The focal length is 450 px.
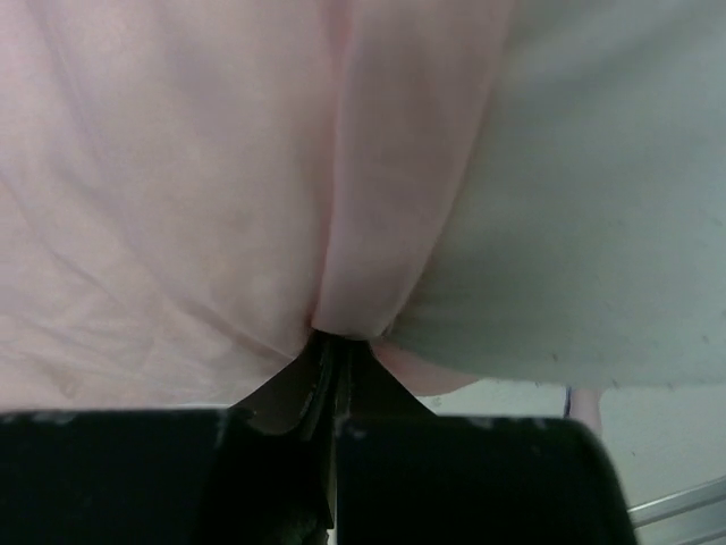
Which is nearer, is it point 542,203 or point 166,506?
point 166,506

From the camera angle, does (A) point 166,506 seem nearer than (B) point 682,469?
Yes

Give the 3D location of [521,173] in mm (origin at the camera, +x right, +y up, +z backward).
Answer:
(64, 41, -173)

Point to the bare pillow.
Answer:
(601, 227)

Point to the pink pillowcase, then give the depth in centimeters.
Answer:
(374, 227), 16.3 centimeters

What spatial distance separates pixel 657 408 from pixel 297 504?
32.9 centimetres

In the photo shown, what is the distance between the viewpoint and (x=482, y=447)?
0.102 feet

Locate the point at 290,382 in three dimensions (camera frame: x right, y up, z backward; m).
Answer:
(-0.014, -0.022, -0.090)

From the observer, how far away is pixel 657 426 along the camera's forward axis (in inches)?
11.97

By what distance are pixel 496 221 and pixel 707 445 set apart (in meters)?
0.268

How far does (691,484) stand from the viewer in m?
0.312

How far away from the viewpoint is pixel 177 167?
175 millimetres

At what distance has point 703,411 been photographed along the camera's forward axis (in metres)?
0.298

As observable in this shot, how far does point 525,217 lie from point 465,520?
6.55 inches

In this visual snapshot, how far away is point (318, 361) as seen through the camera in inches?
4.04

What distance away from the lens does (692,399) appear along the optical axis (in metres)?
0.297

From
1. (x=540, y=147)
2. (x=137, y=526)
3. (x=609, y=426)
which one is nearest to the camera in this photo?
(x=137, y=526)

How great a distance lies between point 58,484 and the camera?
30mm

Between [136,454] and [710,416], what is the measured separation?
38.1cm
